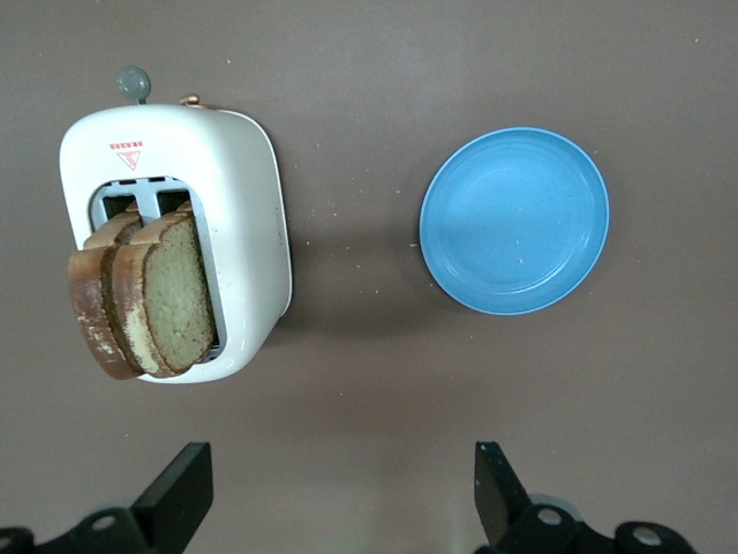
Turn this picture through a full turn: is the bread slice @ (x=159, y=287) then on the right or left of it? Answer: Left
Is it true that the white toaster @ (x=152, y=155) is anywhere but the left half of the image? Answer: No
To slide the white toaster @ (x=152, y=155) away from the centre of the photo, which side of it should you push on, left or right? Answer: Right
